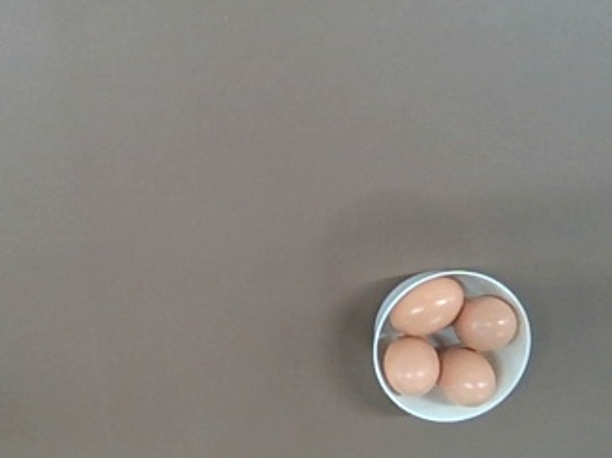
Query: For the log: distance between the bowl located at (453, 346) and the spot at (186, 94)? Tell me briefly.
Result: My estimate is 28.2 cm.
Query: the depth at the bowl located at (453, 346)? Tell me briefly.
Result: Depth: 58.1 cm.
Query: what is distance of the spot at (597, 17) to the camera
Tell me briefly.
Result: Close to 56.4 cm.
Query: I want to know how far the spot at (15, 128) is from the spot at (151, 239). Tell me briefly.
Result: Looks like 13.0 cm.
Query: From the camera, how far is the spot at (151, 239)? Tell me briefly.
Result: 55.0 cm or so.
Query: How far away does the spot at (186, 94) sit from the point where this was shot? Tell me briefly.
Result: Approximately 53.2 cm.
